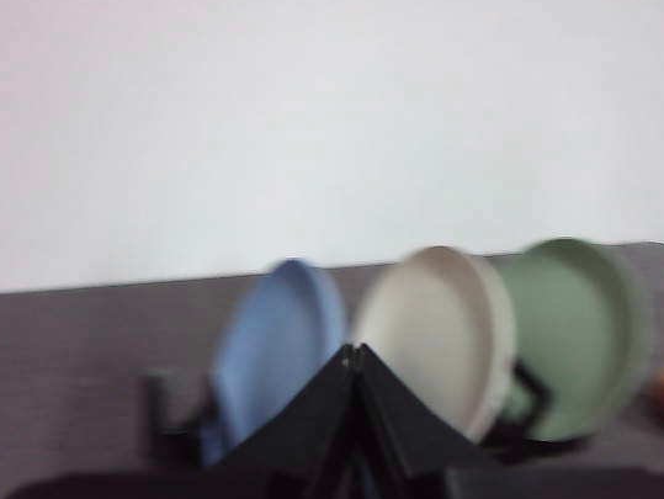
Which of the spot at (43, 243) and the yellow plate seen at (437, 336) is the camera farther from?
spot at (43, 243)
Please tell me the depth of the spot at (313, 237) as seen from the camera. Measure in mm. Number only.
830
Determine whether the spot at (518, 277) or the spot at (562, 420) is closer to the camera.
spot at (562, 420)
